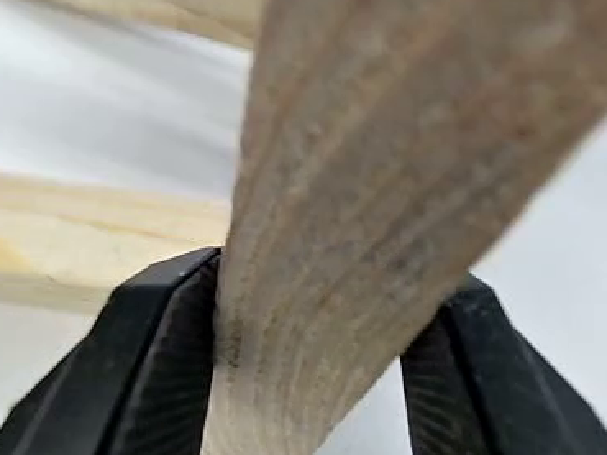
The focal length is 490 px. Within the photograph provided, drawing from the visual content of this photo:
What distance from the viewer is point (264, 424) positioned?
97mm

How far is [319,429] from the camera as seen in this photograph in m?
0.091

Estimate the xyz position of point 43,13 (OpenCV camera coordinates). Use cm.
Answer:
(-14.0, -11.5, 27.5)

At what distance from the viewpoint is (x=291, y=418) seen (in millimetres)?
91

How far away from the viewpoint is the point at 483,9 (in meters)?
0.043

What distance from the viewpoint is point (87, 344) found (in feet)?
0.209

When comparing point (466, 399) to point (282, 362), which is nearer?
point (466, 399)

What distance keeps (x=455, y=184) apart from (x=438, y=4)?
18 millimetres

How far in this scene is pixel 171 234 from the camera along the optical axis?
14.9 centimetres

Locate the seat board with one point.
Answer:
(415, 115)

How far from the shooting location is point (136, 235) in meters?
0.148

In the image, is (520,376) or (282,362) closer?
(520,376)

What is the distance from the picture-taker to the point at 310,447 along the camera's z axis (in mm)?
98

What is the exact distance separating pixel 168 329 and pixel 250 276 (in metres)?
0.013

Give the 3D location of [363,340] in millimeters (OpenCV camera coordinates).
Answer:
(8, 16, 69)

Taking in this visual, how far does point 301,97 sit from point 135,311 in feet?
0.119
